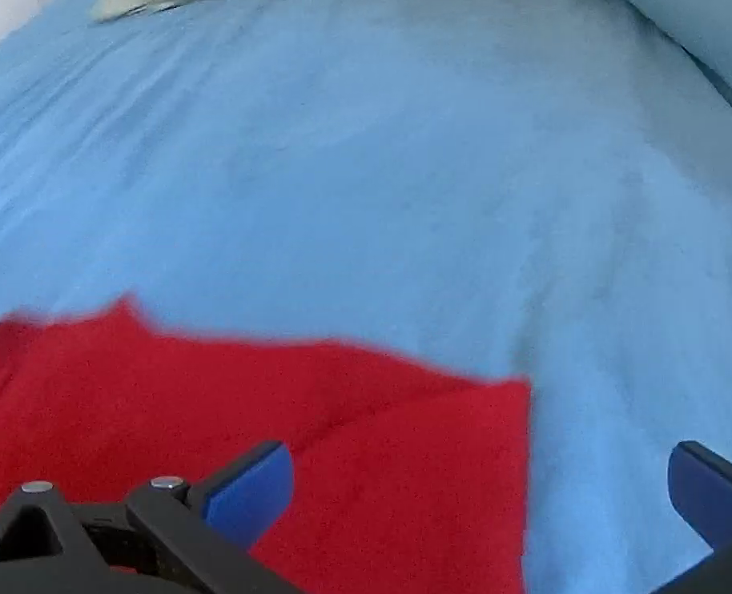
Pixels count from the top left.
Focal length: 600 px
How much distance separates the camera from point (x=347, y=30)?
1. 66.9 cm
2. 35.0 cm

1.

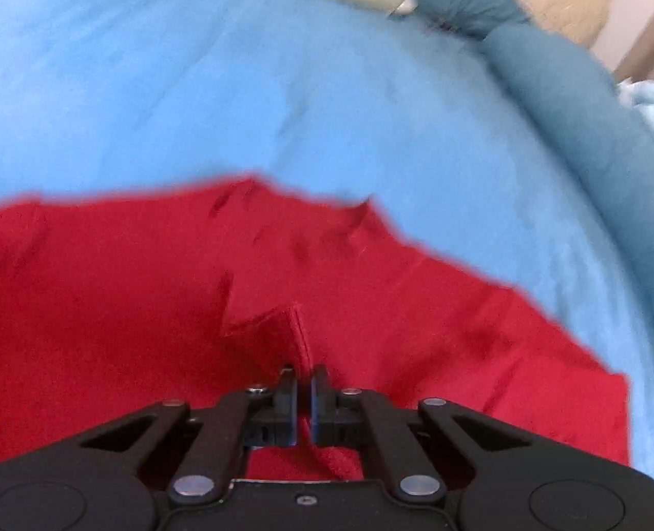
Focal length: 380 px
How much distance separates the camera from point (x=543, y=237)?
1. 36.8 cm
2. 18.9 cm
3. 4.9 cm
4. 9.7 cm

1.

